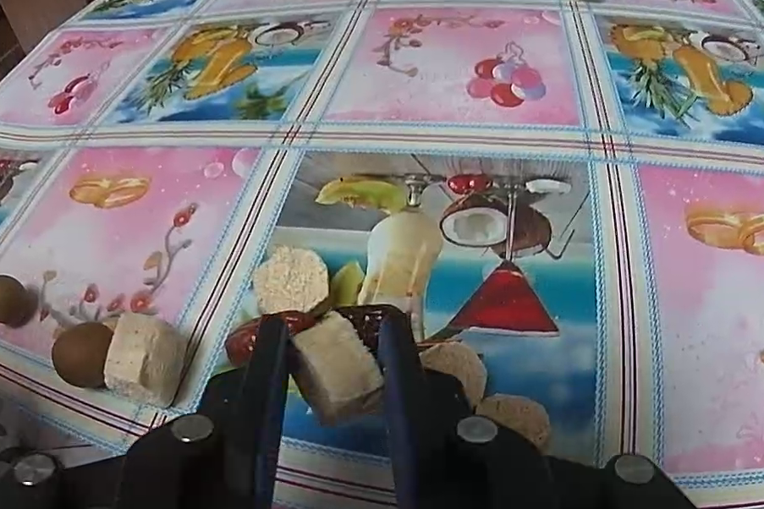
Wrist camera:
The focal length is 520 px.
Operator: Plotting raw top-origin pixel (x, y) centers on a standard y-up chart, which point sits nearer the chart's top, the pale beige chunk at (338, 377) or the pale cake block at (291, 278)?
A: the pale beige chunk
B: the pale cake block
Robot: A
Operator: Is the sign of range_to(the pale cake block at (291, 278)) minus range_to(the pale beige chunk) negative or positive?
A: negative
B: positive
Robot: B
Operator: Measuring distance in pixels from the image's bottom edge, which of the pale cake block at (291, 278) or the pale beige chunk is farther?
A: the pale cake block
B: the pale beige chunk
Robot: A
